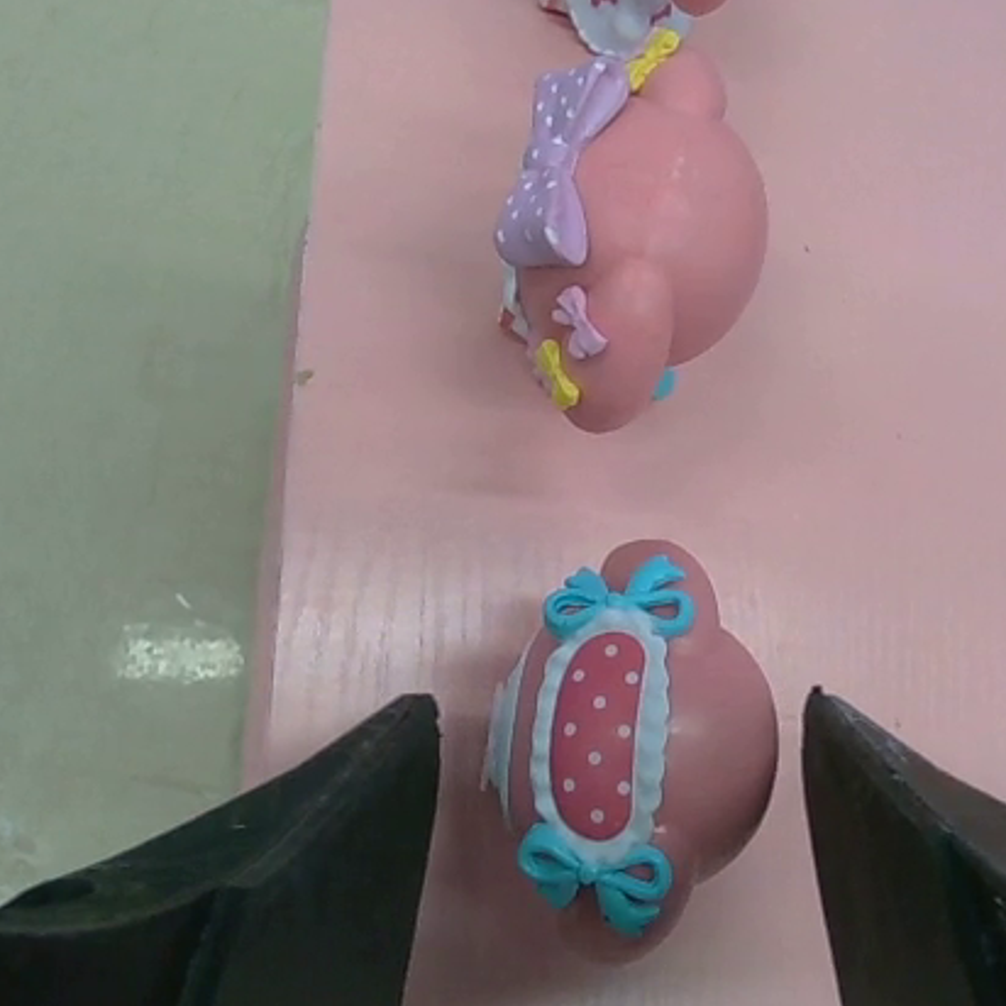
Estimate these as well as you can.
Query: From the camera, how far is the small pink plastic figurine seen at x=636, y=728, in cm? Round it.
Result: About 12 cm.
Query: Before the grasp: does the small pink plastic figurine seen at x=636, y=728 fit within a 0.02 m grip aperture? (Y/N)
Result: N
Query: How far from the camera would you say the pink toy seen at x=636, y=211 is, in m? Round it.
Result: Looks like 0.13 m.
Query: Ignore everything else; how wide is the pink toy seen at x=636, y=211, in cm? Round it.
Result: 4 cm
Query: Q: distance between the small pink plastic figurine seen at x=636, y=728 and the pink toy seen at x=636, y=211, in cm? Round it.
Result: Somewhere around 7 cm.
